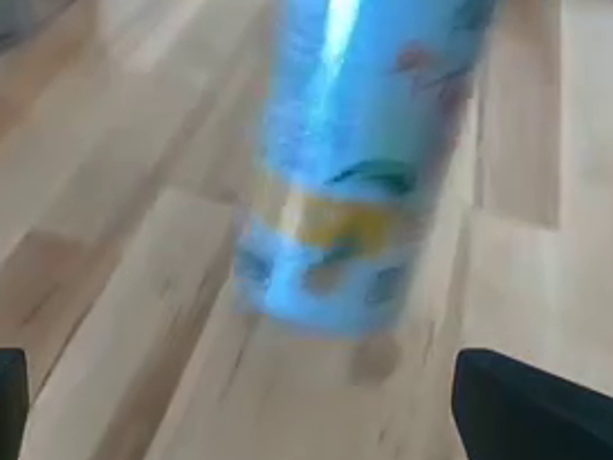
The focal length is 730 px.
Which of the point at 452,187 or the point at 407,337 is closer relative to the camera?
the point at 407,337

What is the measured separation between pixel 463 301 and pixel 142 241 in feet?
0.442

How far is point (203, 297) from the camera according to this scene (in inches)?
11.30

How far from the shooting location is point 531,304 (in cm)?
31.5

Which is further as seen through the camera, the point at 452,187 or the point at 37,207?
the point at 452,187

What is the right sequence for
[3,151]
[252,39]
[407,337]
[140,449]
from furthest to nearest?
[252,39]
[3,151]
[407,337]
[140,449]

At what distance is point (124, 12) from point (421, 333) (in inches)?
10.86

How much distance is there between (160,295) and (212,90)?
149 mm

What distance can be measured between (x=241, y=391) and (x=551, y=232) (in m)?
0.171

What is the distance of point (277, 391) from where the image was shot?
262 millimetres

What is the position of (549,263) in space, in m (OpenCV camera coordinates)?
(0.102, 0.015, 0.334)

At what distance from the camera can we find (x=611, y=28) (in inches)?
20.06

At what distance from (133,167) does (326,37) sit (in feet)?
0.548

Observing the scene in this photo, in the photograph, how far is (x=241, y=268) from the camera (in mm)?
289

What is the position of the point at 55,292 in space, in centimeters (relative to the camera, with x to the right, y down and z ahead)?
(-9.9, 2.5, 27.5)

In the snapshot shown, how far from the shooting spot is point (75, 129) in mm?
350

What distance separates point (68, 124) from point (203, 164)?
2.87 inches

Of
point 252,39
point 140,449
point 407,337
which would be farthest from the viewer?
point 252,39

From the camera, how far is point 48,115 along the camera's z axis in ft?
1.163

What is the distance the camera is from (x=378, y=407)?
26.4 centimetres

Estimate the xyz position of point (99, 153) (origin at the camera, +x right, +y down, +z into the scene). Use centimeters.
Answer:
(-10.0, -3.7, 34.0)

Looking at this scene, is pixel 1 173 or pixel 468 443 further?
pixel 1 173

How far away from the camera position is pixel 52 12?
42.7 centimetres
